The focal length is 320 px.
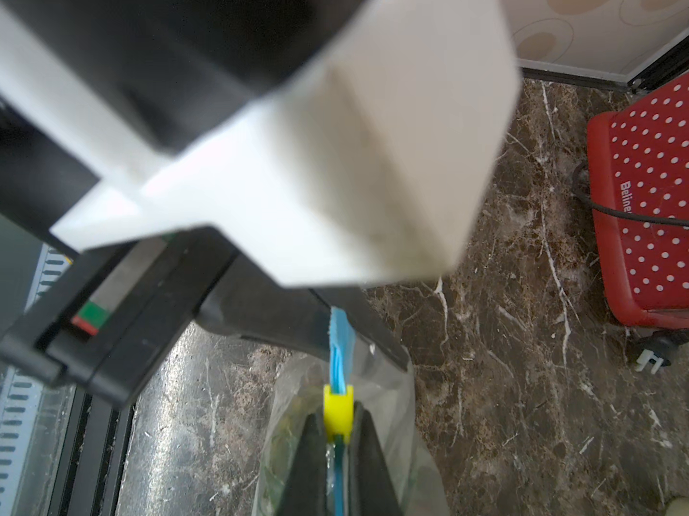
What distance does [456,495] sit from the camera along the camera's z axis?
369 millimetres

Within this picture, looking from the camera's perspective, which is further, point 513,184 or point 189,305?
point 513,184

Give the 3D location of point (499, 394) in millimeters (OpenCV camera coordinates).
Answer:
(184, 150, 398)

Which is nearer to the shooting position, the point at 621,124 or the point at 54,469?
the point at 54,469

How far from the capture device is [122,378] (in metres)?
0.069

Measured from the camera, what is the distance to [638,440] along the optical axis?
16.16 inches

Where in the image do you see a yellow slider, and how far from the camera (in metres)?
(337, 411), 0.092 metres

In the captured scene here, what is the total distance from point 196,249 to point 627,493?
548 millimetres

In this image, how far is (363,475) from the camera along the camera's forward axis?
0.229 feet

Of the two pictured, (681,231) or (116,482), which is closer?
(116,482)

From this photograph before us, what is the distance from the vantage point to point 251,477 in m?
0.345

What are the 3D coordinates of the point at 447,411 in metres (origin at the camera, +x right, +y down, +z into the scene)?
(0.119, 0.165, 0.385)

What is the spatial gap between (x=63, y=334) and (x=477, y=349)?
1.353ft

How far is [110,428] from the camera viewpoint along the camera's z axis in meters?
0.339

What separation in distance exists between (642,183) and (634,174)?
0.055 ft

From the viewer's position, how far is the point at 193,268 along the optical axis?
0.080 metres

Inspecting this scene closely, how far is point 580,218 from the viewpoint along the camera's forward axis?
461 mm

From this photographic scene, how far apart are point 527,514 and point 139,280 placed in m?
0.470
